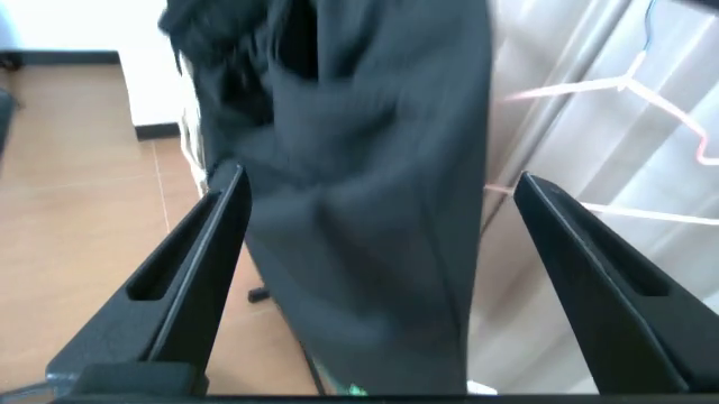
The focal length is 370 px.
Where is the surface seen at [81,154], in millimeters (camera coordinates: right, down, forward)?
(-1173, -210, 1527)

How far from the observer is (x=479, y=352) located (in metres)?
1.191

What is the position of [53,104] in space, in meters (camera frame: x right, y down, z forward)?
(-1.452, -0.473, 1.712)

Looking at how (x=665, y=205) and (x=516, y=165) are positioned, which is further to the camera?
(x=516, y=165)

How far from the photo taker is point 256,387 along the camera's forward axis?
1.124 meters

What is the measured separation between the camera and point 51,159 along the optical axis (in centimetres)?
146.3

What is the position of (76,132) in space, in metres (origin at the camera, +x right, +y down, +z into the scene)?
(-1.260, -0.318, 1.613)

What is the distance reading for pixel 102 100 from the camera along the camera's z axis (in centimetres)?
182.9

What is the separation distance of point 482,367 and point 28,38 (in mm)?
2550

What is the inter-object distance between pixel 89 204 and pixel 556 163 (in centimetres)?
156.5

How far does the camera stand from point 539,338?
3.341 feet

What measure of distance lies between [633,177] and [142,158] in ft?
5.739

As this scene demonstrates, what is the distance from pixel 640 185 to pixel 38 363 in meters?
1.509

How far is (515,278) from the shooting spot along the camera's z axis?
1.063 meters

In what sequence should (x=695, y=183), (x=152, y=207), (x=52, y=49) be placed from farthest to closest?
(x=52, y=49), (x=152, y=207), (x=695, y=183)

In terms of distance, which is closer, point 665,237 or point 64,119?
point 665,237

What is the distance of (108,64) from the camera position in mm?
2075

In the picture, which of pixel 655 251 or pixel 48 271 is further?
pixel 48 271

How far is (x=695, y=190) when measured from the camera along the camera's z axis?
0.634 meters

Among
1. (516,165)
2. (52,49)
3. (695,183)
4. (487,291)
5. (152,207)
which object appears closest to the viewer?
(695,183)

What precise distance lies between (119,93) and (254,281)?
1335 mm

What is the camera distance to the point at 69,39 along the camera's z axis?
1.861 metres

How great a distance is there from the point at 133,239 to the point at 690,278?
1573 millimetres
